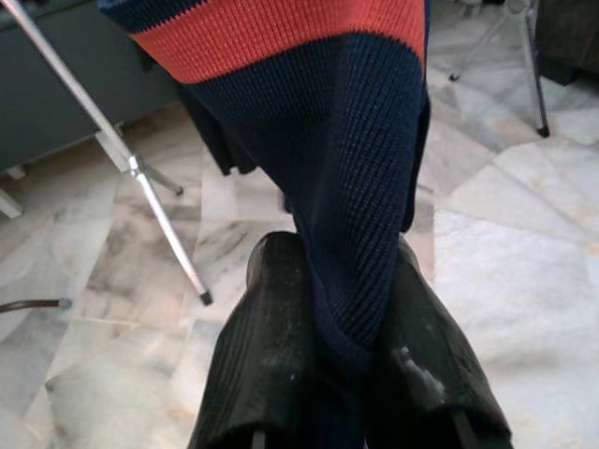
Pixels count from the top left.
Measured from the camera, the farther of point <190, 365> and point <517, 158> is point <517, 158>.
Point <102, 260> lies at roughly 40.8 inches from the camera.
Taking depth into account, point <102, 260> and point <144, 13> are 43.7 inches apart.
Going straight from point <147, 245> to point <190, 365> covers 15.0 inches.
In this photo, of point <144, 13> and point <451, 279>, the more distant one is point <451, 279>.
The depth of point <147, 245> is 41.0 inches.
